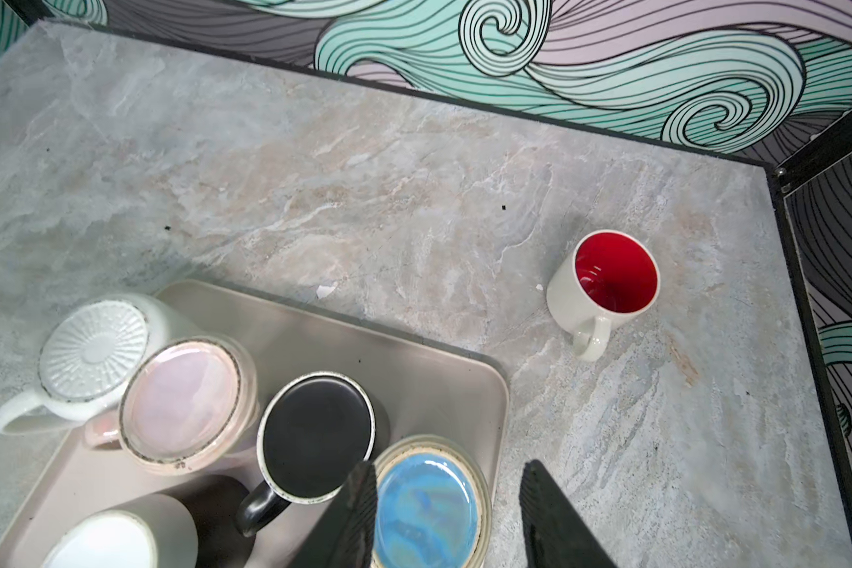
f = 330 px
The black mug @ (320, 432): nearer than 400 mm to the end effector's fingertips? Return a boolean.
True
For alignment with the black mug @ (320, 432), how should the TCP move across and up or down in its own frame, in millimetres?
Go 88 mm left and 100 mm down.
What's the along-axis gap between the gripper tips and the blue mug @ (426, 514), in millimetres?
Roughly 62 mm.
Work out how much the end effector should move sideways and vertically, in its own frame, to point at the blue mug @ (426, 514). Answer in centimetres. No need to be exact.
You'd move 1 cm left and 12 cm down.
